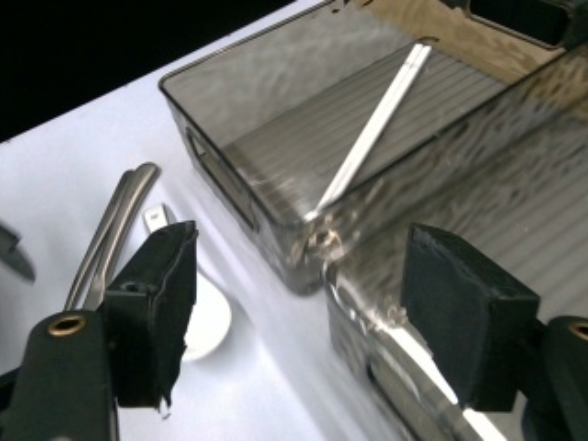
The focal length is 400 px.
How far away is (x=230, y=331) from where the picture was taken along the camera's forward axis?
23.3cm

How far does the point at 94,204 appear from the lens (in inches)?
12.05

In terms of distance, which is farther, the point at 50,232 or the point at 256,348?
the point at 50,232

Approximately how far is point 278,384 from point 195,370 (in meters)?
0.05

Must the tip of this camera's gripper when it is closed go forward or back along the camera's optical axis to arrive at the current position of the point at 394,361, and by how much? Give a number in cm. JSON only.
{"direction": "forward", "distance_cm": 2.8}

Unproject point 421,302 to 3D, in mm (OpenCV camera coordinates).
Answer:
(29, 19, 94)

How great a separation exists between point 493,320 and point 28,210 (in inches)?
13.78

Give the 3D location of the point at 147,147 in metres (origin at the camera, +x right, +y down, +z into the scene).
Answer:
(-0.127, -0.063, 0.338)

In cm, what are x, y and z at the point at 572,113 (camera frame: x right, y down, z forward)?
(19.1, -7.4, 29.1)

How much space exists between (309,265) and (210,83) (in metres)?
0.16

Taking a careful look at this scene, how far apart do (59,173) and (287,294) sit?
9.31 inches

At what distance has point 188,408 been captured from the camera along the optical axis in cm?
20.9

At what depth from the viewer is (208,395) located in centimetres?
21.2

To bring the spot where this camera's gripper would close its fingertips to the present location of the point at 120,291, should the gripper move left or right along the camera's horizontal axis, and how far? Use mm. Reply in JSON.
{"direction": "left", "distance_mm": 29}

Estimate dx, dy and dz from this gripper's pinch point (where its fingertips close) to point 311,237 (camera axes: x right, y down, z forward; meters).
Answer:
(0.009, 0.002, 0.077)

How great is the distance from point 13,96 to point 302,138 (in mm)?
344

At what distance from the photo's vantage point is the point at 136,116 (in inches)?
14.46

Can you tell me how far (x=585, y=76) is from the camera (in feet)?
0.88

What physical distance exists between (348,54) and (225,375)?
27.4cm

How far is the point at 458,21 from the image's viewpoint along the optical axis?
355 mm

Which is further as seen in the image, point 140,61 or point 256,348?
point 140,61

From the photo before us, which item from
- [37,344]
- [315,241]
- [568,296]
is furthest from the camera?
[568,296]

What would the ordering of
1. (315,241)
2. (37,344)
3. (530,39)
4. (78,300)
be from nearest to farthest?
1. (37,344)
2. (315,241)
3. (78,300)
4. (530,39)

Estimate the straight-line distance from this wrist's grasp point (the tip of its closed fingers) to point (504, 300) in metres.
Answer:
0.06

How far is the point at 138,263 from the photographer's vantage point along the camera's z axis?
0.08 meters

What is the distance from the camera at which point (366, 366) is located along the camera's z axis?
173 mm

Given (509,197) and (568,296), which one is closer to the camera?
(568,296)
